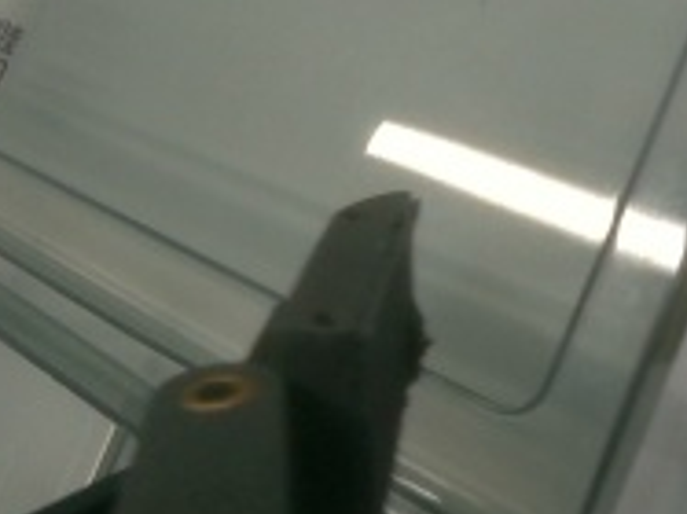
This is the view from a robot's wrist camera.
- camera range to the spot at (78, 20): 20.9 cm
- the spot at (273, 504) depth value: 5.7 cm
- more distant: the spot at (159, 31) or the spot at (644, 295): the spot at (159, 31)
- the spot at (611, 225) depth (from camera): 12.3 cm
- range to the spot at (681, 38): 12.2 cm
- depth reading for the spot at (93, 368): 11.8 cm
